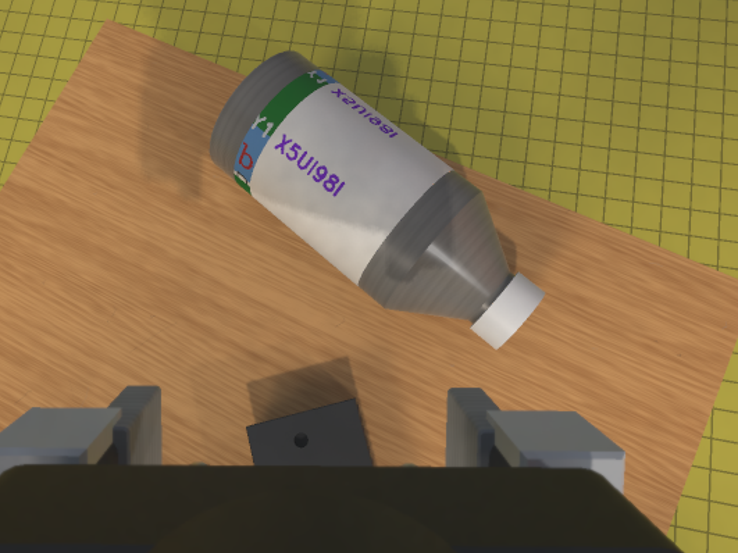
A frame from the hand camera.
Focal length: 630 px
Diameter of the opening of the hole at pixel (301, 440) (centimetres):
0.6
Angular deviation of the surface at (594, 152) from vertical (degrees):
90
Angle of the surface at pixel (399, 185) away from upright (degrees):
83
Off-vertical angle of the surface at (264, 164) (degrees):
47
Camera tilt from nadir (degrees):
11
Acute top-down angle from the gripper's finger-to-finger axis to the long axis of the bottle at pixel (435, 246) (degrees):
42
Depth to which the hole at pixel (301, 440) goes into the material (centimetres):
0.5
